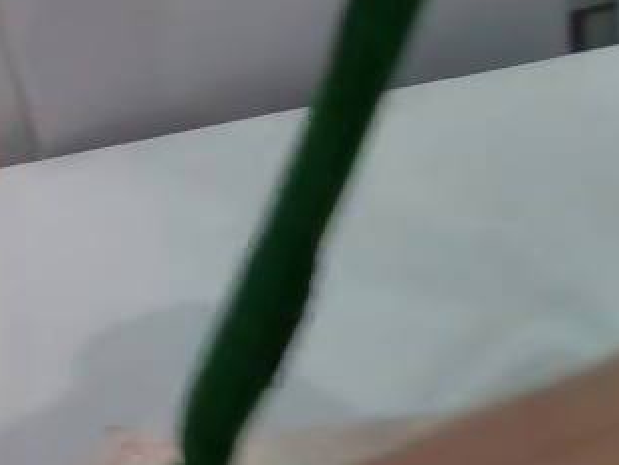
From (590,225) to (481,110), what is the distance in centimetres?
15.6

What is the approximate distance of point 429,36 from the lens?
80.2 centimetres

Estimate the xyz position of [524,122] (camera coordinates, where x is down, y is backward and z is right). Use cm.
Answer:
(-6.3, -68.4, 12.3)

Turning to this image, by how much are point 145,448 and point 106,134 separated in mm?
352

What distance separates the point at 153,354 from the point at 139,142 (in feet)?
0.782

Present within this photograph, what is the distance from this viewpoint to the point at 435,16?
79.7 cm

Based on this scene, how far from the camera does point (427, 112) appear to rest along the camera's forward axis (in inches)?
28.19

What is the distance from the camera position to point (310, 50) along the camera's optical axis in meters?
0.784

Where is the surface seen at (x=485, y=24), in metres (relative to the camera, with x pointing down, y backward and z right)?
(-0.140, -0.810, 0.118)

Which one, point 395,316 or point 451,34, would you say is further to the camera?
point 451,34

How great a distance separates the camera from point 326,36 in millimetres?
782

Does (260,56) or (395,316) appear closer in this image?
(395,316)

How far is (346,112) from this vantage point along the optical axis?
196 millimetres

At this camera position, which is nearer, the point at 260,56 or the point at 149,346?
the point at 149,346

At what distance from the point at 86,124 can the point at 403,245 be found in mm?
269

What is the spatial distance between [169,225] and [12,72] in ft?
0.583

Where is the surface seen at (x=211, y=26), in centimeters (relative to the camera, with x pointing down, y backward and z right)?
(-12.7, -75.9, -6.0)

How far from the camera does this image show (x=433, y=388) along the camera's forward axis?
475 millimetres

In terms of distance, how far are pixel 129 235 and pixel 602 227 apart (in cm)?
24.1

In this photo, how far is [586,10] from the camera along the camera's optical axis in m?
0.849

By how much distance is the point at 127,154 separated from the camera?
2.380ft
